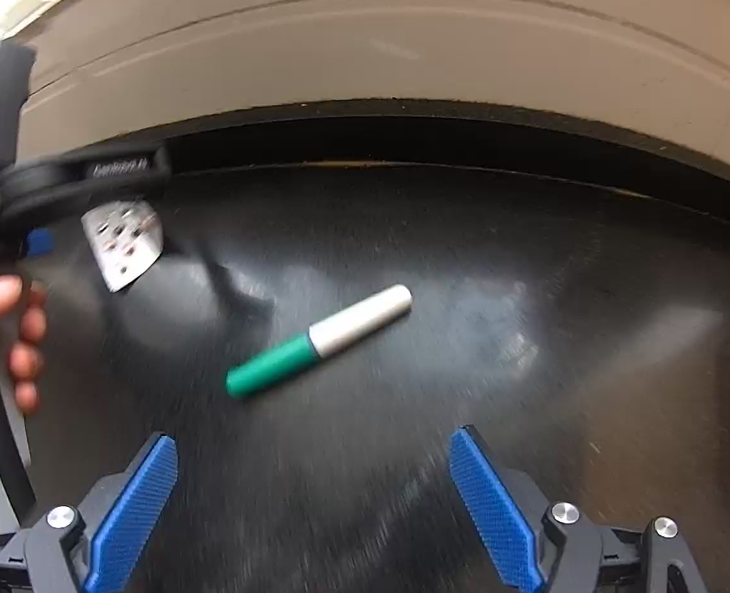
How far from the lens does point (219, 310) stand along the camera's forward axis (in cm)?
21.3

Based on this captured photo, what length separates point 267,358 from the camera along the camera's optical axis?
0.183 m

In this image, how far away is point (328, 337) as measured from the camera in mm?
184

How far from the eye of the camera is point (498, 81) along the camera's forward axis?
19.5 centimetres

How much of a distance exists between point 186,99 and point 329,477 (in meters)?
0.253

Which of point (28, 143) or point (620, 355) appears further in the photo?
point (28, 143)

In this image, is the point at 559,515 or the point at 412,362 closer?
the point at 559,515

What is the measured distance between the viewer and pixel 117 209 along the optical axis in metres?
0.266

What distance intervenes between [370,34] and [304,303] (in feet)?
0.510

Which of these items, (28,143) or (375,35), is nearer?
(375,35)

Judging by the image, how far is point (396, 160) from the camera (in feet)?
0.808

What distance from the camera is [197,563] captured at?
0.148m

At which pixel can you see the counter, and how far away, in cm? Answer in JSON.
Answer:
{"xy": [601, 361], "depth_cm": 17.6}

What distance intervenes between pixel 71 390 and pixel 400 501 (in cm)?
21.6

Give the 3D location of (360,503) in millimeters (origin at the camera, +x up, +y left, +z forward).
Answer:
(-92, 0, 159)

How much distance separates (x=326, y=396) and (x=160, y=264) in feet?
0.478

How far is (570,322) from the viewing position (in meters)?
0.188

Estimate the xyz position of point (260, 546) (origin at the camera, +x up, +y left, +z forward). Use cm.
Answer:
(-11.7, 4.6, 15.2)
